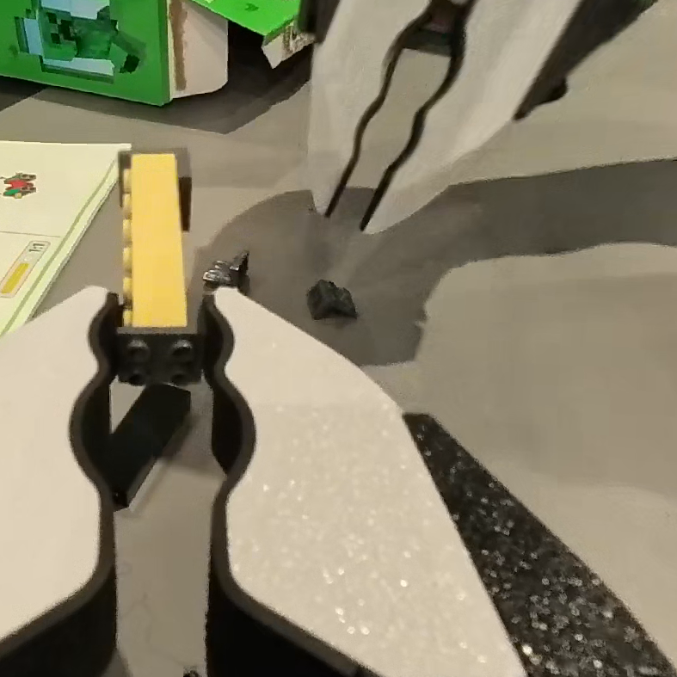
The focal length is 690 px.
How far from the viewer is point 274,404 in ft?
0.320

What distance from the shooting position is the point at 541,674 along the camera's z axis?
71 millimetres

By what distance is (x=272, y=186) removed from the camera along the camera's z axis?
37.6 centimetres

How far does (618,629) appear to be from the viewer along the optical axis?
0.252 feet

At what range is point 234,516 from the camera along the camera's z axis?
79 millimetres

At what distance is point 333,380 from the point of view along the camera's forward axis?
10.5 cm

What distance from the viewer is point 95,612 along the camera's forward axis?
0.217 feet
